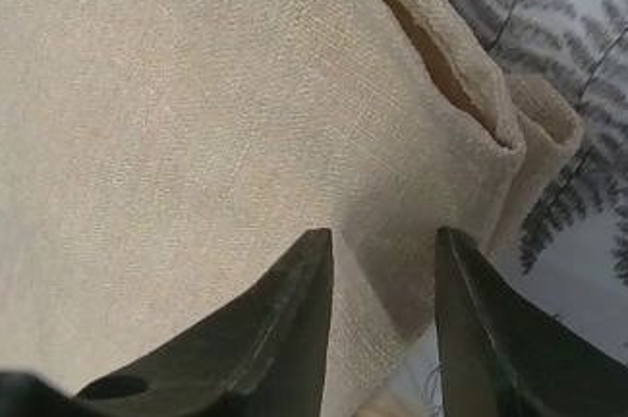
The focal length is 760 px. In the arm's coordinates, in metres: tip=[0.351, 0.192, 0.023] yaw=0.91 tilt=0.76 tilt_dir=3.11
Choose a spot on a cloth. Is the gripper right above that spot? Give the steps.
Cloth: pixel (114, 53)
Spot straight below the gripper: (395, 237)
Offset right in the picture ≈ -0.078 m
Offset up in the picture ≈ 0.032 m
Picture right, in the arm's axes = (cos(yaw), sin(yaw)) = (cos(0.91), sin(0.91)) = (0.614, 0.790)
Picture up, in the arm's axes = (-sin(yaw), cos(yaw)) = (-0.790, 0.614)
Move = offset right * picture right + offset up * picture up = -0.078 * (0.614, 0.790) + 0.032 * (-0.790, 0.614) = (-0.073, -0.042) m
Goal = tip + move = (0.351, 0.192) + (-0.073, -0.042) = (0.278, 0.150) m
Length of the move = sqrt((-0.073)^2 + (-0.042)^2) = 0.084 m
Lined up (within 0.02 m)? 0.084 >= 0.02, so no
